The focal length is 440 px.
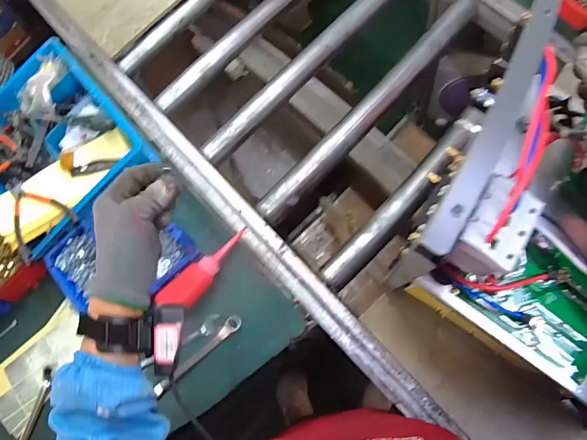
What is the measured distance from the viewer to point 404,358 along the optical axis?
617 millimetres

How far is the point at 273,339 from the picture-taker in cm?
62.3

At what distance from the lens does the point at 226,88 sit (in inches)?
49.53

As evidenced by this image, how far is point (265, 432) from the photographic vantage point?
1.296 metres

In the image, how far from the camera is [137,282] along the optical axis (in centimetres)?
38.5

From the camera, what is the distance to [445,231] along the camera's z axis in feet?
0.859

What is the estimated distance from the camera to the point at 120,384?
342 mm

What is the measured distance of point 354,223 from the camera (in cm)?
97.9

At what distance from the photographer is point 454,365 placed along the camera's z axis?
594mm

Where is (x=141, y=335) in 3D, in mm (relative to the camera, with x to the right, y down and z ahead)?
(-139, 112, 389)
